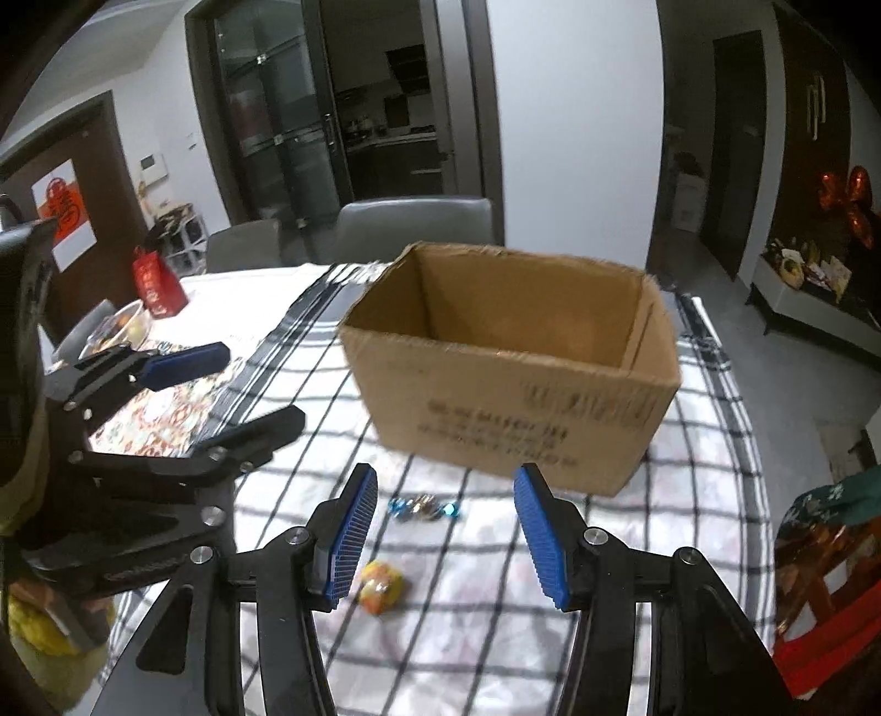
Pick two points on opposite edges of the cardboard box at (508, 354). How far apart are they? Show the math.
Real size ~ 20.0 cm
Opposite edges: (487, 471), (528, 253)
Apparent size = sqrt((528 - 487)**2 + (471 - 253)**2) = 222 px
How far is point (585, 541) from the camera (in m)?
0.078
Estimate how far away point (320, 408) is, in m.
0.385
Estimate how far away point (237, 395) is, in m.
0.419
